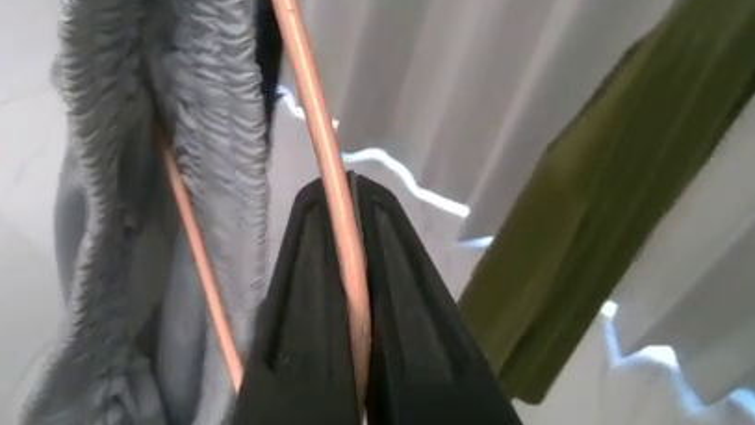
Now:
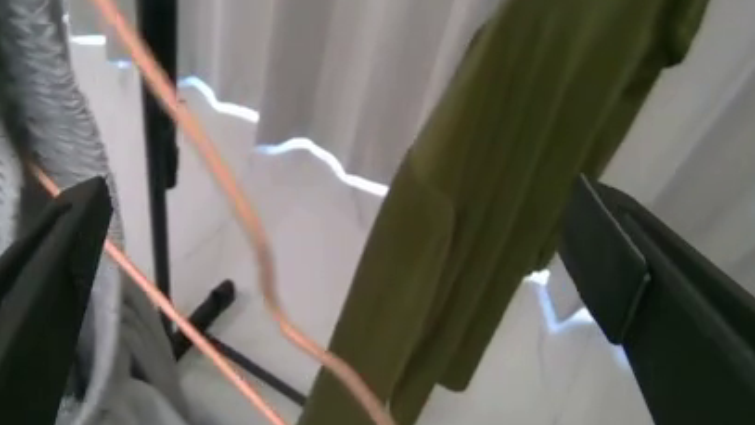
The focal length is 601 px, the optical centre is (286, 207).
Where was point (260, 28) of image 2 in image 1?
[348, 39]
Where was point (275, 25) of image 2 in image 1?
[364, 36]
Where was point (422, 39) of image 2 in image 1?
[509, 60]
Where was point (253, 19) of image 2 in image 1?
[342, 29]
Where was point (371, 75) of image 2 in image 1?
[454, 92]
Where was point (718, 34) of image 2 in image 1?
out of view
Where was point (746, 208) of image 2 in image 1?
out of view
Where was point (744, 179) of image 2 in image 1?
out of view
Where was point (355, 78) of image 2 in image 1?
[437, 94]
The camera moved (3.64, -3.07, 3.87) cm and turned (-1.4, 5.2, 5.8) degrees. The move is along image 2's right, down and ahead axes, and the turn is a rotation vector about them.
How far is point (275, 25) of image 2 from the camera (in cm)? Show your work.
Match in image 1: (364, 36)
Lens distortion: small
With the camera's turn undone = (364, 36) rotated by (1.4, -5.2, -5.8) degrees = (291, 17)
Shift in x = 291 - 275 = 16 px
Pixels from centre = 291 - 286 = 5 px
Depth = (focal length · move right - pixels from centre · move ahead) / shift = (601 · 3.64 - 5 · 3.87) / 16 = (2187.64 - 19.35) / 16 = 2168.29 / 16 = 135.5 cm
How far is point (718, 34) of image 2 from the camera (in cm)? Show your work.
Match in image 1: out of view, so can't triangulate
Estimated depth ≈ 91.7 cm
